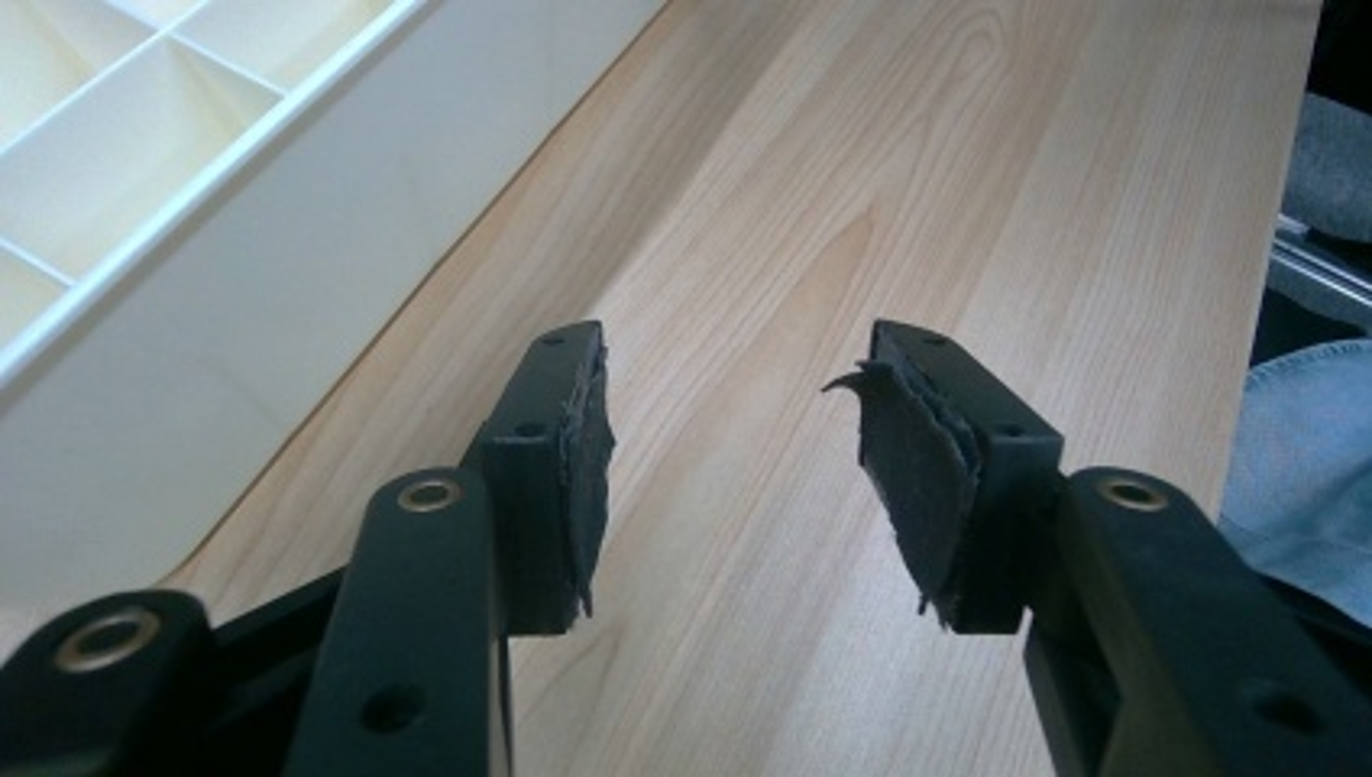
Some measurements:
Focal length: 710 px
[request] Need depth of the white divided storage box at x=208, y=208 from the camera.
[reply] 11.0 centimeters
